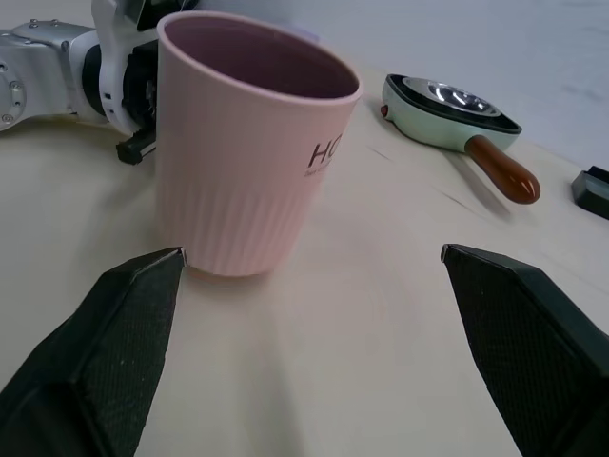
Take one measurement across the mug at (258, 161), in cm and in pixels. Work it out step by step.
Physical size ~ 12.2 cm
Opposite edges: (257, 273), (260, 21)
Size in the image = sqrt((260 - 257)**2 + (273 - 21)**2) = 252 px
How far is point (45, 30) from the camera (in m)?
0.237
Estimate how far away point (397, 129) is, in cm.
50.0
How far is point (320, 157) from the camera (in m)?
0.158
